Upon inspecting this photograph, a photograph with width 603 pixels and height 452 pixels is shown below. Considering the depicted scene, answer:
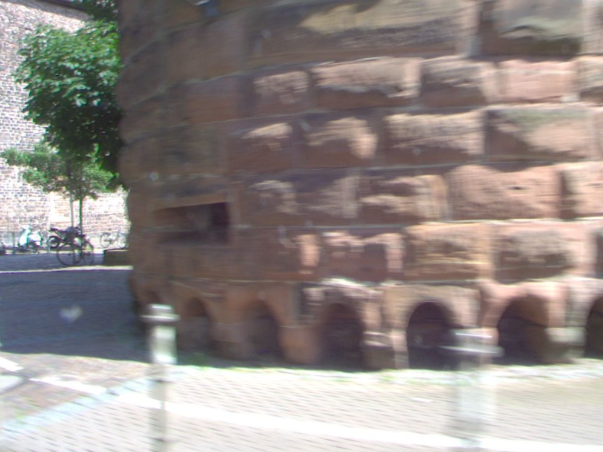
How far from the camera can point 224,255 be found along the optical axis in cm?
516

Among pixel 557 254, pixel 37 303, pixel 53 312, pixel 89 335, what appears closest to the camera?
pixel 557 254

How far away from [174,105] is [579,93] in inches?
136

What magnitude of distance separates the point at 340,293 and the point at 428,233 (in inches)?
32.1

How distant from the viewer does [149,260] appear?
601 cm

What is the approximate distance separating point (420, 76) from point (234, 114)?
5.22ft

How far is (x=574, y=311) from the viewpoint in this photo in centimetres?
443

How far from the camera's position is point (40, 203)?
37103 millimetres

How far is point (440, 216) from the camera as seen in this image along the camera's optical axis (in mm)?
4466

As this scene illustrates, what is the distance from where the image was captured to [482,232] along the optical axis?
14.4 feet

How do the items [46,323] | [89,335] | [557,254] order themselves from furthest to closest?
[46,323] > [89,335] > [557,254]

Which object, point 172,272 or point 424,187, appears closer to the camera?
point 424,187

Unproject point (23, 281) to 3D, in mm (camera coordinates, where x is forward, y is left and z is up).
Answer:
(13907, 6059, -1170)

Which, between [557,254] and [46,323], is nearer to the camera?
[557,254]

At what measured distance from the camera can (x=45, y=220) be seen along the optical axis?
3722cm

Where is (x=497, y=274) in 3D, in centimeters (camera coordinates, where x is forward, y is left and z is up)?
(442, -150, -36)

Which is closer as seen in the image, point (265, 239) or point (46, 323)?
point (265, 239)

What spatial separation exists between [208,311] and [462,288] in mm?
2567

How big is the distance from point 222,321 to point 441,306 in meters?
1.90

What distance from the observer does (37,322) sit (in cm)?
774

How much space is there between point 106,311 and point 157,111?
357cm

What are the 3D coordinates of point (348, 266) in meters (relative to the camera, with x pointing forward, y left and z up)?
(4.65, -0.38, -0.31)

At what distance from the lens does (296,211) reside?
15.5ft
